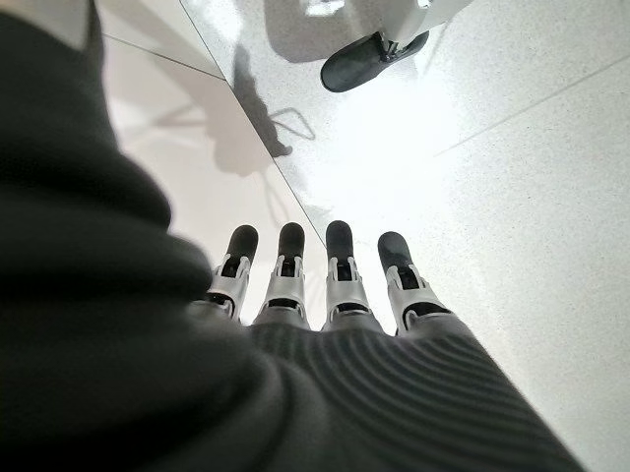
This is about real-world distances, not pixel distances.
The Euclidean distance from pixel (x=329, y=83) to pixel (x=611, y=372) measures 88 centimeters.
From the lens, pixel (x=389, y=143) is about 55 centimeters away.
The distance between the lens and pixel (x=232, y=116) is 44 centimeters.
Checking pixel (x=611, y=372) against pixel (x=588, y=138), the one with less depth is pixel (x=588, y=138).
